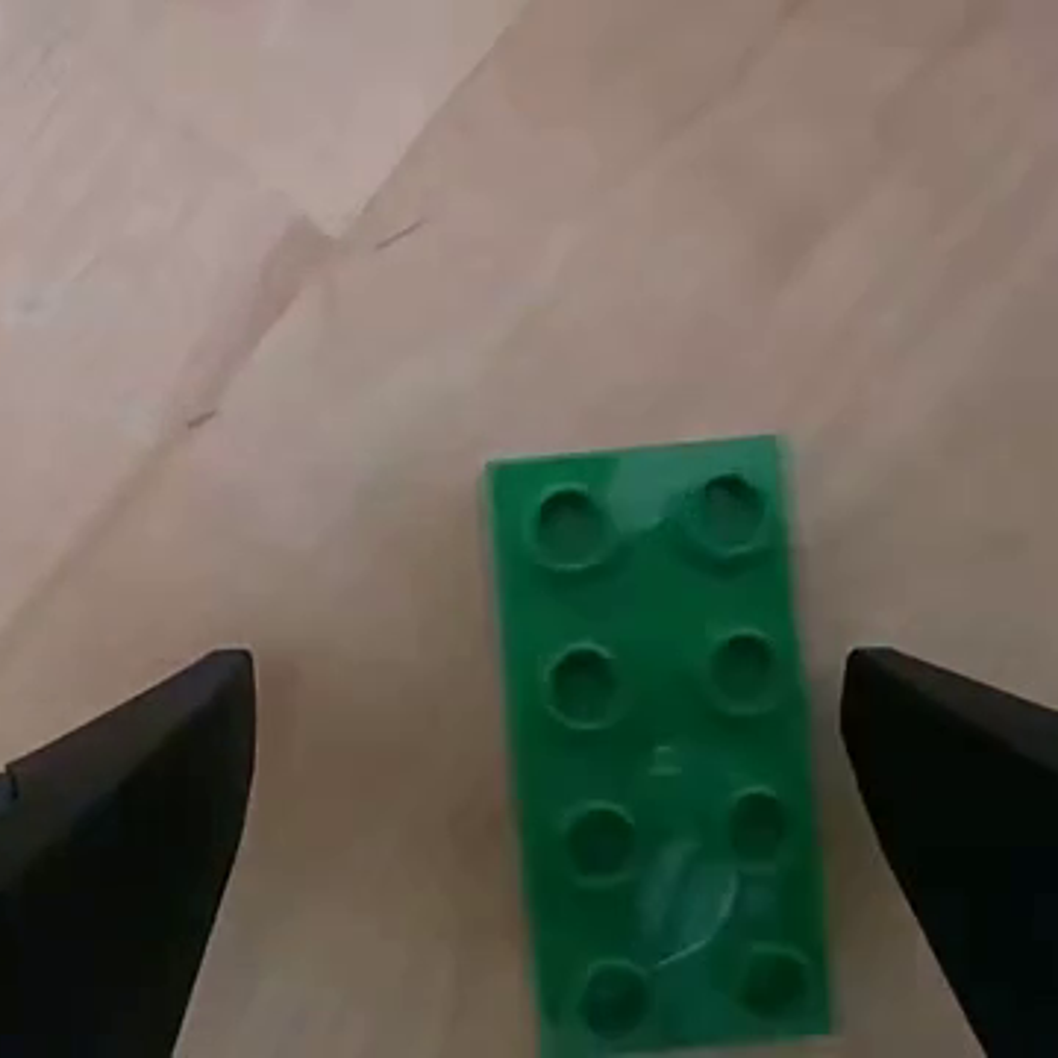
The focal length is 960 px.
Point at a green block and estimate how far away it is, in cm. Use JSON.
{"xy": [639, 530], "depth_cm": 10.0}
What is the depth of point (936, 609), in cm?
11.7
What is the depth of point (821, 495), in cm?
11.7
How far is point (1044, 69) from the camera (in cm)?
11.7
